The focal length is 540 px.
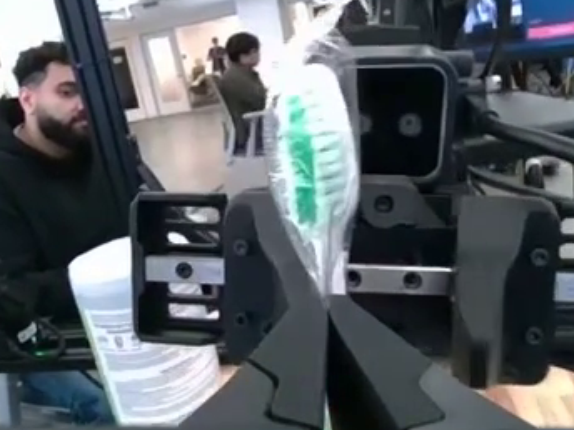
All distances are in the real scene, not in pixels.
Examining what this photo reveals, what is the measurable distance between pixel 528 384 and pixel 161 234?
0.139m

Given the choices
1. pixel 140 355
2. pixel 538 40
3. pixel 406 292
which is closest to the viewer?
pixel 406 292

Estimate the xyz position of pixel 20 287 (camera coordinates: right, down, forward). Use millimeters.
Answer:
(-366, 100, 730)

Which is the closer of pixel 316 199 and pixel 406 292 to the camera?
pixel 316 199

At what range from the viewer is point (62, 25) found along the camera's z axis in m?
0.558

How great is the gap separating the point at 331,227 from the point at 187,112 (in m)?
4.648

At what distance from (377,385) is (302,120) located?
2.14 inches

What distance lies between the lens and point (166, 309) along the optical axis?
21.0 centimetres

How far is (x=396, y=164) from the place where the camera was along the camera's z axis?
20.8cm

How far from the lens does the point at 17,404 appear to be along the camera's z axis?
1.202m

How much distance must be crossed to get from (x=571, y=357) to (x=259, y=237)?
0.369 feet

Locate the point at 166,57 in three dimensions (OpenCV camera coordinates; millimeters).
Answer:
(-993, -1289, 4422)

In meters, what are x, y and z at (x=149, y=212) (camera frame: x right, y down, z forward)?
(-0.053, -0.001, 0.208)

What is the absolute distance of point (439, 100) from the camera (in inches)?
7.75

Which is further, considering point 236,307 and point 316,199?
point 236,307

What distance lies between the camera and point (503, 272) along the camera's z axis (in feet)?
0.519

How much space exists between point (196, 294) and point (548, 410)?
428 millimetres

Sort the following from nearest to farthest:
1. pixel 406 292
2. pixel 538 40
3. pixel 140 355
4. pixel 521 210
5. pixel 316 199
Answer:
pixel 316 199, pixel 521 210, pixel 406 292, pixel 140 355, pixel 538 40

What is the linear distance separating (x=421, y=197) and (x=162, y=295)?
0.105 m

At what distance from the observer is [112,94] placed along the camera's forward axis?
0.589 m

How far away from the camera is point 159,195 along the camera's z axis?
20.5cm

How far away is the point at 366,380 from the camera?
7.1cm
